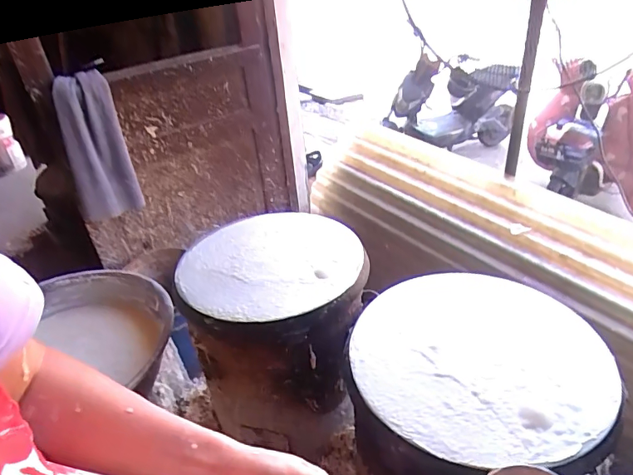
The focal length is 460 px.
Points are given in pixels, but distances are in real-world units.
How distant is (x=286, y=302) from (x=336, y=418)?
0.335m

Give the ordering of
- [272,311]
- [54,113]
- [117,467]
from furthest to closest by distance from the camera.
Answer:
[54,113] > [272,311] > [117,467]

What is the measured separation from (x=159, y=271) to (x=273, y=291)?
104.6 centimetres

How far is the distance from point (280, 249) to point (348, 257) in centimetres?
16.0

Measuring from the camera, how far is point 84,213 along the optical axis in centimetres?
157.4

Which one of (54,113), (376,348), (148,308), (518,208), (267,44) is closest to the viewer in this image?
(376,348)

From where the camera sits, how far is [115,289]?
4.224 feet

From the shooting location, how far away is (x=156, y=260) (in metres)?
1.763

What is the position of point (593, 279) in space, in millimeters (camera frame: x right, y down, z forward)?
(776, 117, 1301)

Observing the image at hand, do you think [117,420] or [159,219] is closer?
[117,420]

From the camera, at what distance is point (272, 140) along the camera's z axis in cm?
198.4

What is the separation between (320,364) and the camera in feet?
2.922

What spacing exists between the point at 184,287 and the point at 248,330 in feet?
0.603

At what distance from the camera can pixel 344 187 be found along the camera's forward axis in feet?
7.511

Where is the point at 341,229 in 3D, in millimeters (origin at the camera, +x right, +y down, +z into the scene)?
(56, -18, 1035)

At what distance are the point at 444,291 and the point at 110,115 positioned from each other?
122.1 cm

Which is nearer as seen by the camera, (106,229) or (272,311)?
(272,311)

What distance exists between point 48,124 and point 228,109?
2.101 feet

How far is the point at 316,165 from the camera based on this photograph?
279.3 centimetres

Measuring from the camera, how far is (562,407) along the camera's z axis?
0.606m

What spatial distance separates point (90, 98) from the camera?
1452 millimetres

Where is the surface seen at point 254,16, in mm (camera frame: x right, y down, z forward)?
(-273, -978, 2052)
